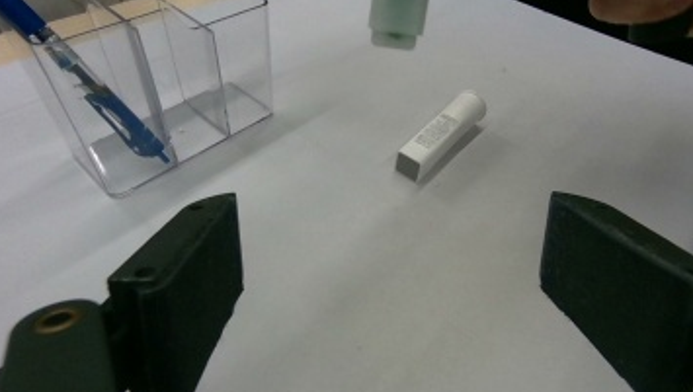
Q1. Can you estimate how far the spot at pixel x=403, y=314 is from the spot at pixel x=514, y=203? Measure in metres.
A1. 0.115 m.

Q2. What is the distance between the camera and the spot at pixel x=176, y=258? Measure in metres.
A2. 0.070 m.

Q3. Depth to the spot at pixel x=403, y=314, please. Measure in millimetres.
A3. 220 mm.

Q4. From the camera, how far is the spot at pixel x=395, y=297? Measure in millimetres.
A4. 226 mm.

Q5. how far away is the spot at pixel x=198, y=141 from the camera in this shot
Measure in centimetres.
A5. 27.9 cm.

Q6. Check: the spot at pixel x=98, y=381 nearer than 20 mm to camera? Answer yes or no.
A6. No.

